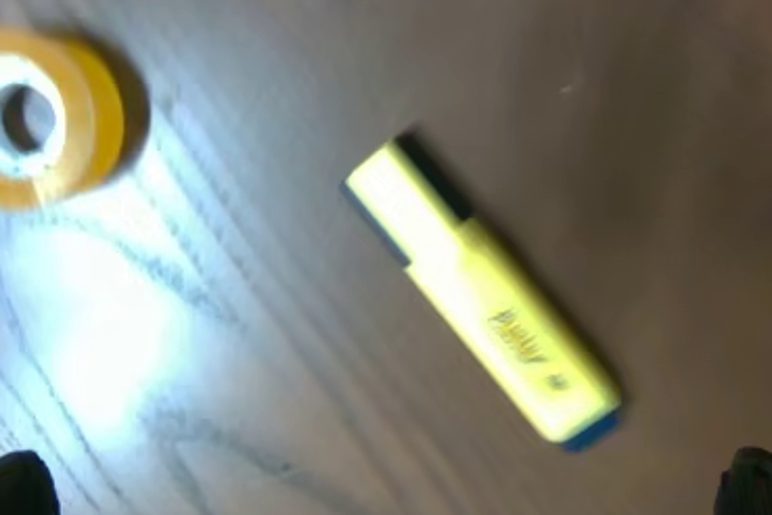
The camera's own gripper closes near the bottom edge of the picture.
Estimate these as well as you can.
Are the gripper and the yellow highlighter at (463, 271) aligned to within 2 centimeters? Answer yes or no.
no

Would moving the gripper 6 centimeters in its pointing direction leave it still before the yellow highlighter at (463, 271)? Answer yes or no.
yes

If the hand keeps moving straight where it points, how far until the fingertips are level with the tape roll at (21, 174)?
12.8 centimeters

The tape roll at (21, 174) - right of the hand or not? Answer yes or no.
no

